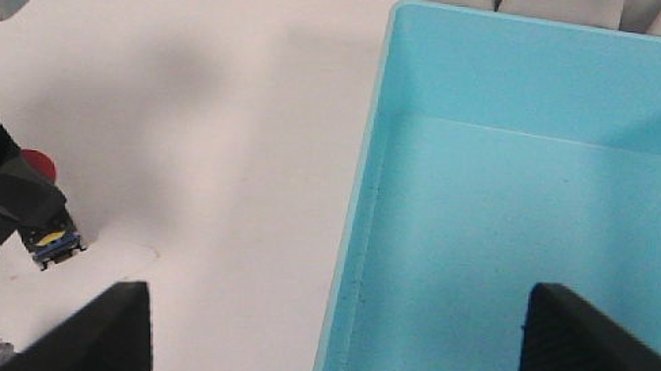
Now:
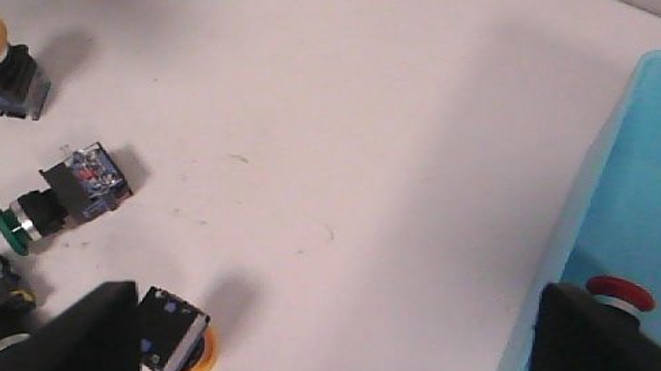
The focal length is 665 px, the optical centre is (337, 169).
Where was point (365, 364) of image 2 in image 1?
[215, 370]
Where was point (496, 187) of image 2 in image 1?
[314, 172]
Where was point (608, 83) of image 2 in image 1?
hidden
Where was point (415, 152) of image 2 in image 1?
[229, 160]
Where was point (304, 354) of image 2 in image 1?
out of view
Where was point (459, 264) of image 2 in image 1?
[293, 249]
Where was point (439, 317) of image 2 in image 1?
[283, 303]
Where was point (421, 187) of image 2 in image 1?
[242, 189]
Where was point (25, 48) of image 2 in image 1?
out of view
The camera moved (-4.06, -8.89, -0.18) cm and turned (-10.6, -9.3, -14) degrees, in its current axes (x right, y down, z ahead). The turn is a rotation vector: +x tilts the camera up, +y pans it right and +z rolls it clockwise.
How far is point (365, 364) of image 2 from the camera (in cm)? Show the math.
Match in image 1: (215, 370)
Lens distortion: small
With the camera's turn undone = (215, 370) rotated by (10.6, 9.3, 14) degrees = (298, 219)
Shift in y = 219 - 364 = -145 px
Pixels from centre = 219 - 169 = 50 px
Depth = (focal length * move down - pixels from centre * move ahead) / shift = (665 * (-8.89) - 50 * (-0.18)) / (-145) = (-5911.85 - (-9)) / (-145) = -5902.85 / (-145) = 40.7 cm
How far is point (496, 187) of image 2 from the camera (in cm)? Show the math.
Match in image 1: (314, 172)
Lens distortion: small
With the camera's turn undone = (314, 172) rotated by (10.6, 9.3, 14) degrees = (437, 56)
Shift in y = 56 - 187 = -131 px
Pixels from centre = 56 - 169 = -113 px
Depth = (focal length * move down - pixels from centre * move ahead) / shift = (665 * (-8.89) - (-113) * (-0.18)) / (-131) = (-5911.85 - 20.34) / (-131) = -5932.19 / (-131) = 45.3 cm
